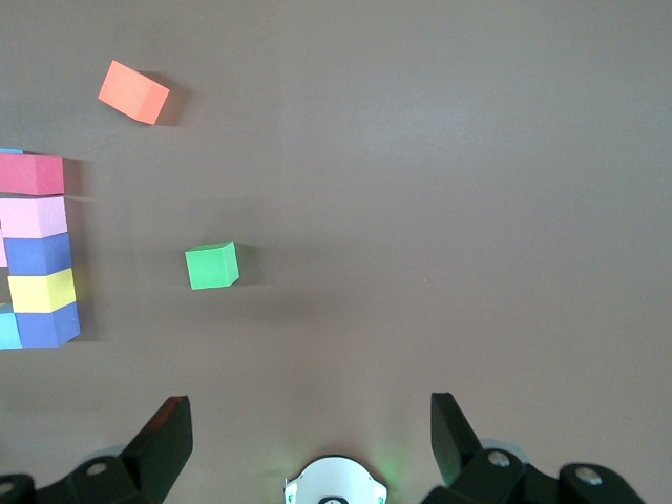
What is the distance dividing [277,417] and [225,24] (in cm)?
65.8

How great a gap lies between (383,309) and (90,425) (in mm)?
589

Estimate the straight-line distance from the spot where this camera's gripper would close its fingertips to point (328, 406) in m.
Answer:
0.603

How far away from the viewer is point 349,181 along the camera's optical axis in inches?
25.50

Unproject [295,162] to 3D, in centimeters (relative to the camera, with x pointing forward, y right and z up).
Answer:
(64.4, -6.8, 14.5)

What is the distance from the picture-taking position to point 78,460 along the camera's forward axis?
0.768 meters

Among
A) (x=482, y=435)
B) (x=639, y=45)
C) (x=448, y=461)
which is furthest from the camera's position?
(x=482, y=435)

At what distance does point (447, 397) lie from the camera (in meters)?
0.155

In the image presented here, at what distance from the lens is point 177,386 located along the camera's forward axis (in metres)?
0.729

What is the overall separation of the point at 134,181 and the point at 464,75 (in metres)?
0.546

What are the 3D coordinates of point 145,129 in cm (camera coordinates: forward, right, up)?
(64.2, -30.7, 19.8)

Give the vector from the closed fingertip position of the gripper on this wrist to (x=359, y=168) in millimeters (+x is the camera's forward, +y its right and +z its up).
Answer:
(480, 44, 195)

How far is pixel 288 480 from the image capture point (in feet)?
2.496

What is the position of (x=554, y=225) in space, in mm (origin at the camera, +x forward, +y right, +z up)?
(651, 349, 46)

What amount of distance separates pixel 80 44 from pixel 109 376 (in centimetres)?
55.6

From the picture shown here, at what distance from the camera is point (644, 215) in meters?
0.644

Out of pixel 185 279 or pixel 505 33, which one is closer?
pixel 505 33

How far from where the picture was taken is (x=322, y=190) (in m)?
0.652

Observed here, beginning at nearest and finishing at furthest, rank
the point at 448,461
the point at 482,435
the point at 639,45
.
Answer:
the point at 448,461
the point at 639,45
the point at 482,435

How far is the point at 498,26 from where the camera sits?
597 mm

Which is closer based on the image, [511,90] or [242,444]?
[511,90]

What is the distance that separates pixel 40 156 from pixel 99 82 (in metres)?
0.146

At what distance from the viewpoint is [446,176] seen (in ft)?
2.105

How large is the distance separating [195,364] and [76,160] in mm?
396

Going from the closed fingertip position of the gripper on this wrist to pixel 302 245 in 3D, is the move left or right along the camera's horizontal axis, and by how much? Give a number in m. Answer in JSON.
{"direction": "left", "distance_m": 0.048}

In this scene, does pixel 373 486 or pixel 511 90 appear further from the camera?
pixel 373 486

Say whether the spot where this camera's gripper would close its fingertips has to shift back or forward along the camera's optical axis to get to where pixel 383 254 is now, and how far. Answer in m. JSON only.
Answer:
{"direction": "forward", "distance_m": 0.505}
